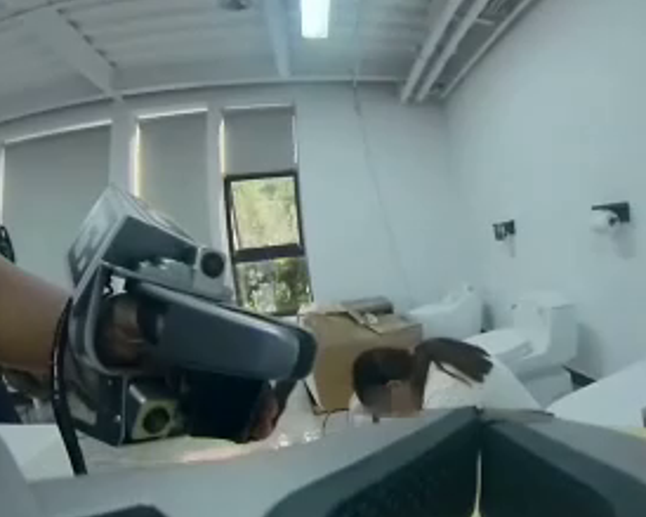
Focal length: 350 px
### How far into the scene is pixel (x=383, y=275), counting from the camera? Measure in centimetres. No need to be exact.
~306 centimeters

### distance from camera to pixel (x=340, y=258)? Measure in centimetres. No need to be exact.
~310 centimeters

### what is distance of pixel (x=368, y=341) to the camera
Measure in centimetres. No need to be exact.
~209 centimeters

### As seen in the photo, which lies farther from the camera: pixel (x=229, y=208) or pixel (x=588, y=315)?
pixel (x=229, y=208)

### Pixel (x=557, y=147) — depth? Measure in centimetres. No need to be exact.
~147 centimeters

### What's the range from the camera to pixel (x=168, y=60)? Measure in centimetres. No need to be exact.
~284 centimeters

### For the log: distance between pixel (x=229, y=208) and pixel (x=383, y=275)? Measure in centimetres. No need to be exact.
~145 centimeters

